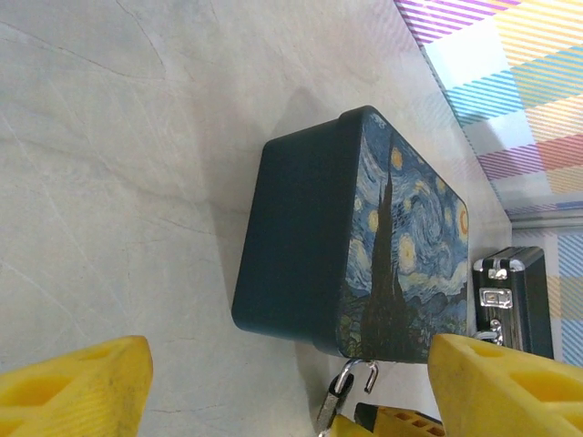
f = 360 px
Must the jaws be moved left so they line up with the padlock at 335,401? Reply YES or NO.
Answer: NO.
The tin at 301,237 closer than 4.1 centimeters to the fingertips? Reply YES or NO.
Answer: NO.
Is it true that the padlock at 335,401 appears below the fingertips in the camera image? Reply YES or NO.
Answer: YES.
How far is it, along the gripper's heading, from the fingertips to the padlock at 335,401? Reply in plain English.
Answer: Projected onto the approach axis, the distance from the fingertips to the padlock at 335,401 comes to 9.3 centimeters.
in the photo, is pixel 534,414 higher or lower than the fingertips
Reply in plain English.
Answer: In the photo, pixel 534,414 appears lower than the fingertips.
